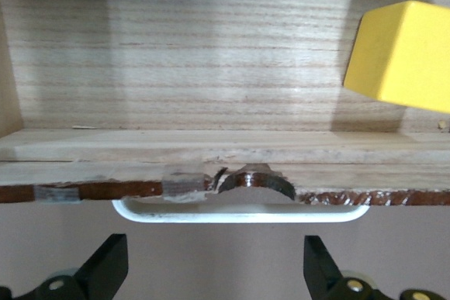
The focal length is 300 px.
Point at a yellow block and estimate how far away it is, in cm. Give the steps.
Pixel: (414, 54)
Endpoints: (405, 106), (427, 4)
Size in the image = sqrt((427 - 405)^2 + (106 - 4)^2) = 104 px
Real size: about 4.9 cm
Distance from the camera = focal length * real size / size in the image = 300 * 4.9 / 104 = 14.1 cm
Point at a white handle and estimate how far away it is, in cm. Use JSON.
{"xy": [240, 213], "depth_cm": 19.4}
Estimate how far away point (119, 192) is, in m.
0.141
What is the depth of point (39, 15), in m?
0.184
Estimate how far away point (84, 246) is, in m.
0.352
